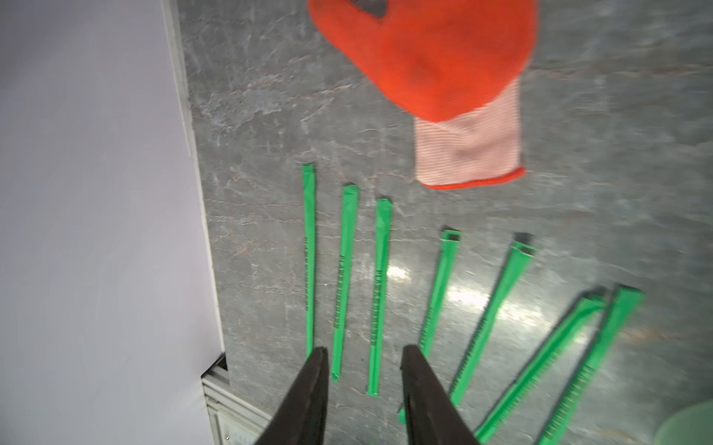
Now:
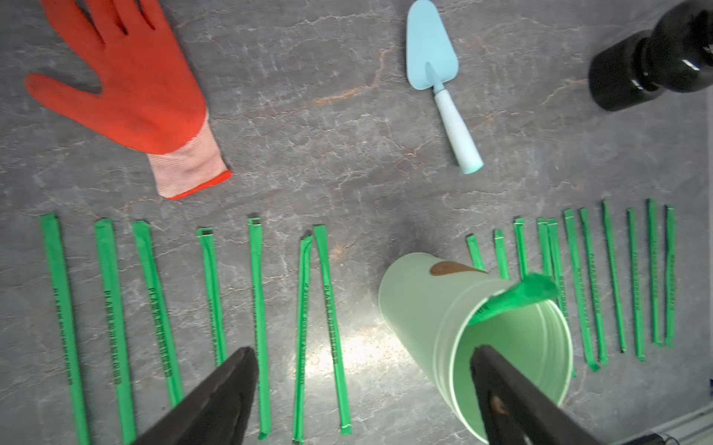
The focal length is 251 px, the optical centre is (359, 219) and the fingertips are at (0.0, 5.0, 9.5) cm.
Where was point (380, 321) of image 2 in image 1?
[647, 439]
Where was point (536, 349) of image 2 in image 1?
out of view
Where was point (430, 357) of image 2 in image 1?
out of view
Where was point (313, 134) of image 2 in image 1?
out of view
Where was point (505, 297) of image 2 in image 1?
out of view
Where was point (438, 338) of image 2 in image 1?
out of view
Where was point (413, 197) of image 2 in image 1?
out of view
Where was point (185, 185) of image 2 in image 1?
[451, 175]
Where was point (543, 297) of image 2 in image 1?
out of view
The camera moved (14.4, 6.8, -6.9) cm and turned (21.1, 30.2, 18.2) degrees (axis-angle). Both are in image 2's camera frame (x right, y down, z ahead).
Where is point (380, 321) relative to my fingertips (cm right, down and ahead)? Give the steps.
Same point in image 1: (647, 439)
Lens distortion: small
Corrected for the turn = (647, 439) rotated by (-21.1, -30.2, -18.2) degrees = (537, 422)
Shift in x = 537 − 380 = 157 px
Pixels from centre = 537 − 359 = 178 px
Depth = (focal length × move right − pixels from centre × move ahead) / shift = (251 × 14.4 − 178 × (-6.9)) / 157 = (3614.4 − (-1228.2)) / 157 = 4842.6 / 157 = 30.8 cm
Right of the camera ≈ 2.5 cm
Down from the camera ≈ 11.8 cm
Offset = (right, down, depth) − fingertips = (2.5, 11.8, 30.8) − (0.0, 5.0, 9.5) = (2.5, 6.8, 21.3) cm
Between the fingers? no
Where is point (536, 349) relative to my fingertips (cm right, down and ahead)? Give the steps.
Same point in image 1: out of view, so can't triangulate
Depth by eye ≈ 21.4 cm
Right of the camera ≈ 15.1 cm
Down from the camera ≈ 10.4 cm
Offset = (right, down, depth) − fingertips = (15.1, 10.4, 21.4) − (0.0, 5.0, 9.5) = (15.1, 5.4, 11.9) cm
Between the fingers? no
